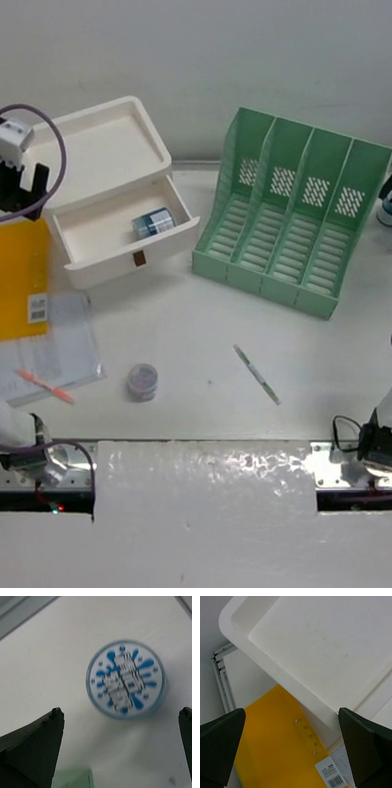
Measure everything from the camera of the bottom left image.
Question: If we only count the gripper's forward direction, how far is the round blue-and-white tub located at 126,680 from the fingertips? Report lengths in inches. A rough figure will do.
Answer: 1

